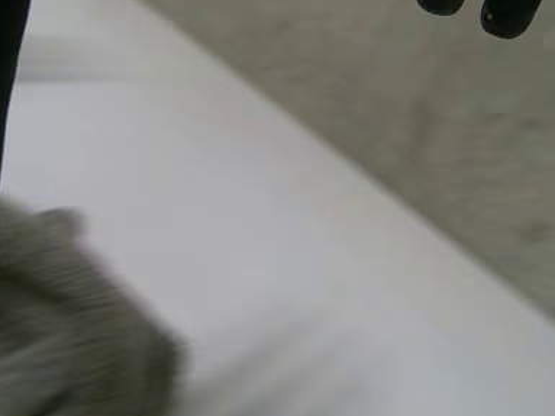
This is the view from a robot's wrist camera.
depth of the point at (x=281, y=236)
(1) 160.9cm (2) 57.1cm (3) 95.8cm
(2)
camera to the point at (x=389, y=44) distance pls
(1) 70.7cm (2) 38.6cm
(1)
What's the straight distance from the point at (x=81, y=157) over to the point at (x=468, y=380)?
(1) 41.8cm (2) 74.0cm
(1)
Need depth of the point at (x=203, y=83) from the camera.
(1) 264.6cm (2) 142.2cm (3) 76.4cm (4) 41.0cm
(3)
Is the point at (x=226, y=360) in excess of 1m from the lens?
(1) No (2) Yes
(1)
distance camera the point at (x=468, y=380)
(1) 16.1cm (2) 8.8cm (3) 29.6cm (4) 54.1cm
(4)
